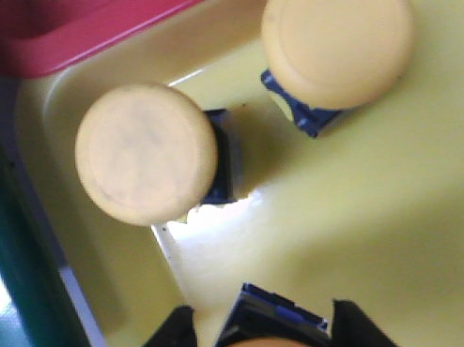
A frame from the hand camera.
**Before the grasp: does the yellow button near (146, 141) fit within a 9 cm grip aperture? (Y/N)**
Y.

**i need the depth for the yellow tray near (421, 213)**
About 19.4 cm.

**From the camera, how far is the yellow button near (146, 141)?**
About 12.3 cm.

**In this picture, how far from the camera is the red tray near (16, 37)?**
About 17.9 cm.

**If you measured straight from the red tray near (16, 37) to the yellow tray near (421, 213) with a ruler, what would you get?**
About 17.5 cm.

